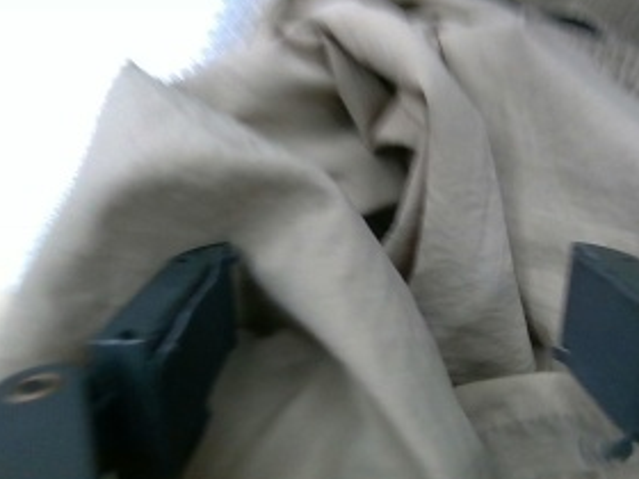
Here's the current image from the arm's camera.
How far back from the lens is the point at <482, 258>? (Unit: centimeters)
12.8
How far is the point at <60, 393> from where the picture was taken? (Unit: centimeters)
6.6
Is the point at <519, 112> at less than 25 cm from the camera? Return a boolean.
True
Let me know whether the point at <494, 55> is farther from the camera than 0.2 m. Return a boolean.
False
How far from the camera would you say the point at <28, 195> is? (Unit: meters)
0.277
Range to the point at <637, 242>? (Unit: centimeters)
13.5
